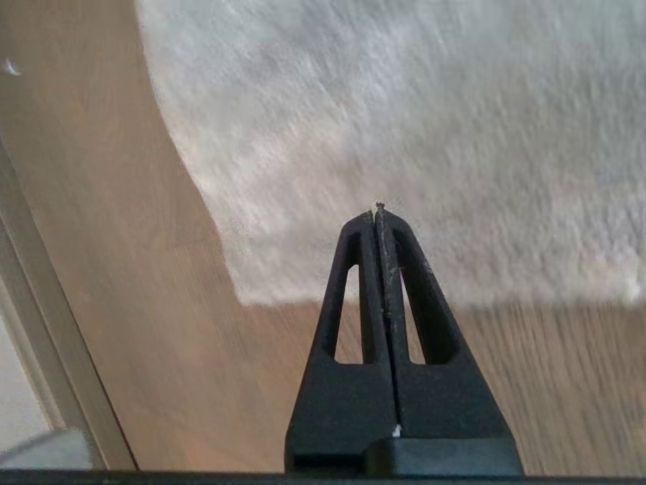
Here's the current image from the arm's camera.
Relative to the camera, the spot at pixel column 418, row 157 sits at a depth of 18.7 centimeters.
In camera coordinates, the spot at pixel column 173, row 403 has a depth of 48.1 centimeters.
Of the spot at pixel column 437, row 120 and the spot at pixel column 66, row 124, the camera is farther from the spot at pixel column 66, row 124.
